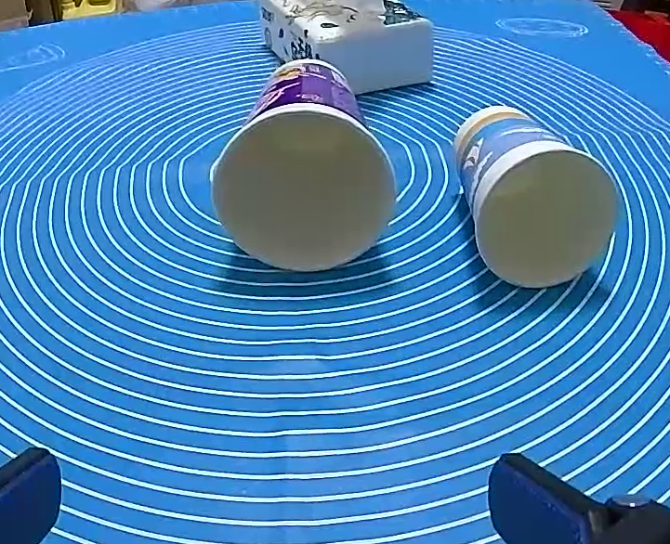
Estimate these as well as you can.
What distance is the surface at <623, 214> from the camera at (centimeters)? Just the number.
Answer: 36.2
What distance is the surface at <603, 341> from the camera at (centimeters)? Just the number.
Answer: 28.7
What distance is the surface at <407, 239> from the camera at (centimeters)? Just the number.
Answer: 34.4
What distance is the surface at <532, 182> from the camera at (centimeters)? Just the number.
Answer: 28.5
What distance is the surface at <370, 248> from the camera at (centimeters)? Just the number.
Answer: 33.9
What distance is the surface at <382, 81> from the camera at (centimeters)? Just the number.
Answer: 47.0
